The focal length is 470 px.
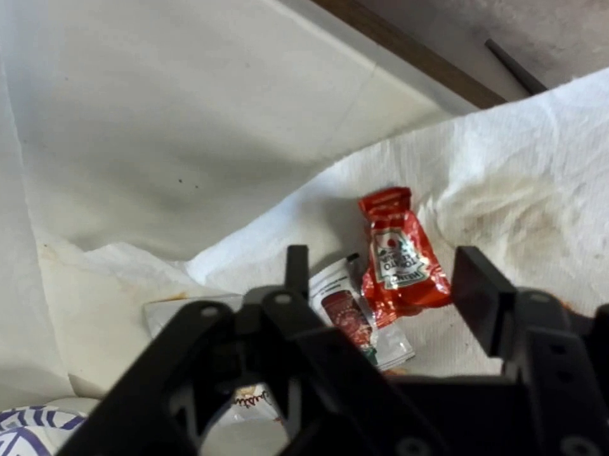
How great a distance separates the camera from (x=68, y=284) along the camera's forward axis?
0.255 meters

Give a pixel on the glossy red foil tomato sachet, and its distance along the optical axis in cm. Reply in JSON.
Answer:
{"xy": [403, 269], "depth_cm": 21.1}

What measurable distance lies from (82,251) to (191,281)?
0.063m

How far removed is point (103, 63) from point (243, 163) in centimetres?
6.9

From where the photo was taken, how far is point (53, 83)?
19.4cm

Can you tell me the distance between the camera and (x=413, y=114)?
0.184 meters

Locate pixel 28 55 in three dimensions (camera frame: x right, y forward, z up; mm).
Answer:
(-113, 188, 71)

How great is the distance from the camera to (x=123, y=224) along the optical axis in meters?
0.230

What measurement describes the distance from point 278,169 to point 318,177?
1.8cm

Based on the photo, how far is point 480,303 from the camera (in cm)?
14.8

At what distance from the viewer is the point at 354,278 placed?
0.223 metres

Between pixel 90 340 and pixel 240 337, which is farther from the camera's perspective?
pixel 90 340

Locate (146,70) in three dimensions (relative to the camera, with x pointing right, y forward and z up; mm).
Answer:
(-64, 186, 64)

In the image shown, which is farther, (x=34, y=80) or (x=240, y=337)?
(x=34, y=80)

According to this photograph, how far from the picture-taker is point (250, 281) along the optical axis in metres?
0.222

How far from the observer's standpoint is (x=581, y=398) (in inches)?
3.20

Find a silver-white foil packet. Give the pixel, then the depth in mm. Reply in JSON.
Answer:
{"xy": [346, 317], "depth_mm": 234}

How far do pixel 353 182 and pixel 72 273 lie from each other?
0.531ft

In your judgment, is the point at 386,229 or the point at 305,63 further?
the point at 386,229
